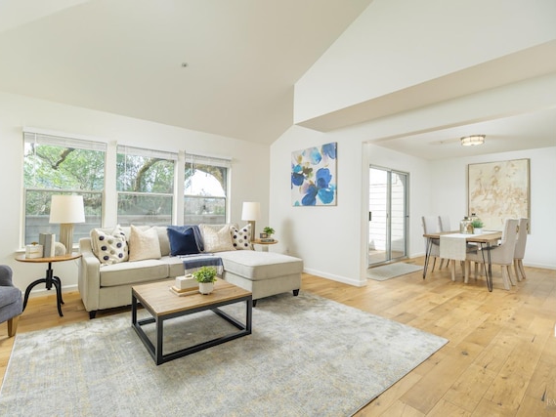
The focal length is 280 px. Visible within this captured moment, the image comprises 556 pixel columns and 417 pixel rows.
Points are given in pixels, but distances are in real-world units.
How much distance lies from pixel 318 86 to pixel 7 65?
11.6ft

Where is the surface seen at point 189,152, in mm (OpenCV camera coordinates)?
(-1494, -931, 4594)

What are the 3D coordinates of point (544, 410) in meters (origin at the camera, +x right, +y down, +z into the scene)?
(1.52, 1.15, 1.65)

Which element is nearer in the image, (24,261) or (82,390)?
(82,390)

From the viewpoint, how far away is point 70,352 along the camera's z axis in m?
2.09

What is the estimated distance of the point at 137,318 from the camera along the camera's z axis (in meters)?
2.75

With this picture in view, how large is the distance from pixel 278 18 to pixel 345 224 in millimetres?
2887

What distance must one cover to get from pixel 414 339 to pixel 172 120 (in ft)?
13.9

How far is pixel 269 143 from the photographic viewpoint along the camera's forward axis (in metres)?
5.67

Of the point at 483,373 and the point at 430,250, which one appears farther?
the point at 430,250

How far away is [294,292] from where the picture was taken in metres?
3.60

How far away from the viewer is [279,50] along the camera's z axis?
3482mm

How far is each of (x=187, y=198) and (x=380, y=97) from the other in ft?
10.8

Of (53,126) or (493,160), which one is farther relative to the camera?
(493,160)

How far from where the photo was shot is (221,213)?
5.15 meters

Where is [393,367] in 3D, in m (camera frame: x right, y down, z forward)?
(0.82, 1.14, 2.03)

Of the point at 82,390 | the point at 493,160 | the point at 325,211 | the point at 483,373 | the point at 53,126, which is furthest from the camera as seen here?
the point at 493,160

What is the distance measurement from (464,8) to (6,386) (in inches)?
179

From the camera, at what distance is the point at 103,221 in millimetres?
3818

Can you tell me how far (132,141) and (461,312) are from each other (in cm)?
477

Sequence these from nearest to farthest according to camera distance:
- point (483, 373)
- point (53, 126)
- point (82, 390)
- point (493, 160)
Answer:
point (82, 390)
point (483, 373)
point (53, 126)
point (493, 160)

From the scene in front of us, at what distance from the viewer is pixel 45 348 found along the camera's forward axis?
2.13 m

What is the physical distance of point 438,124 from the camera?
3.29 metres
